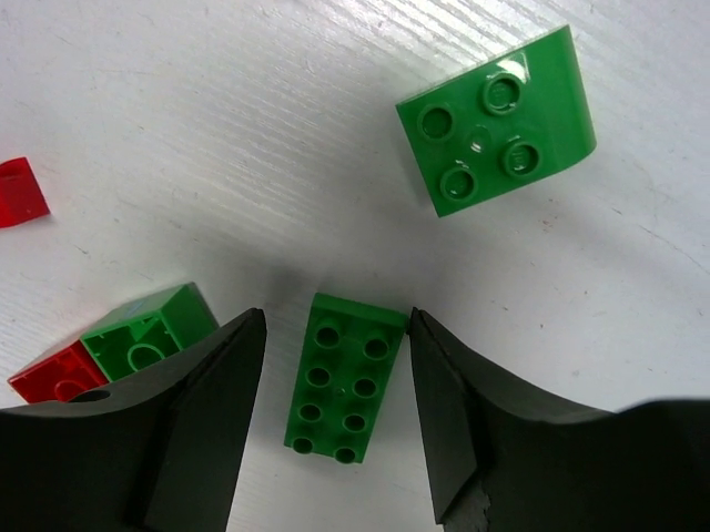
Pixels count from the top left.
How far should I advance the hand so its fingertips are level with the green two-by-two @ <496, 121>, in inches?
Depth-wise, along the approach, the green two-by-two @ <496, 121> lies in front of the fingers by 0.4 in.
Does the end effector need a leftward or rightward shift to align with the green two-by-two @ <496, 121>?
To line up with the green two-by-two @ <496, 121>, the gripper must shift right.
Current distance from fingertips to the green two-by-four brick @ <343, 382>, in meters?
The gap between the jaw tips and the green two-by-four brick @ <343, 382> is about 0.022 m.
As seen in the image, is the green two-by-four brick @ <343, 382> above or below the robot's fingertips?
In the image, the green two-by-four brick @ <343, 382> is below the robot's fingertips.
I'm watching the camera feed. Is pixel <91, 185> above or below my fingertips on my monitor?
In the shot, pixel <91, 185> is above the fingertips.
